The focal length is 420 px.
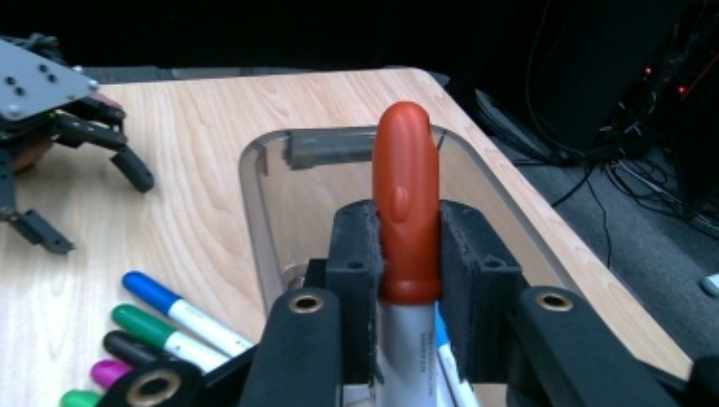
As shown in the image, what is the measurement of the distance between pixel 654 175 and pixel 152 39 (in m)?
1.914

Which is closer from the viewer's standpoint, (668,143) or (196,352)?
(196,352)

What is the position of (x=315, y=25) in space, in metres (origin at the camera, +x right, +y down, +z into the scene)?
(-0.136, -0.553, 1.302)

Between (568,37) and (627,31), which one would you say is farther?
(568,37)

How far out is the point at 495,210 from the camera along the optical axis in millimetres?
272

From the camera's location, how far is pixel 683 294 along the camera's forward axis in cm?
129.7

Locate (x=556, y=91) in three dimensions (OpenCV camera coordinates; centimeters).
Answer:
(71.9, -40.8, 149.3)

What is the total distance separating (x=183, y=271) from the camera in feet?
1.091

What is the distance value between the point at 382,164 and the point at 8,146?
12.35 inches

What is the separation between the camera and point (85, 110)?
0.341 metres

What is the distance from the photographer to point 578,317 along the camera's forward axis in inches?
2.52

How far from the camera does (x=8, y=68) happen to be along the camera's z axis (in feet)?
0.847

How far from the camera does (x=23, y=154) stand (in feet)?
1.091

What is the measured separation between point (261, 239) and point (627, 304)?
367 mm

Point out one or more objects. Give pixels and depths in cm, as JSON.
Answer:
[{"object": "bin", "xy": [263, 158], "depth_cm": 26.2}, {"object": "red cap", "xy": [407, 194], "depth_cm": 10.5}]

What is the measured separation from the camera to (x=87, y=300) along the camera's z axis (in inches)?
11.94

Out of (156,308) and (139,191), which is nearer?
(156,308)

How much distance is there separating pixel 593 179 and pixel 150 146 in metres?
1.664
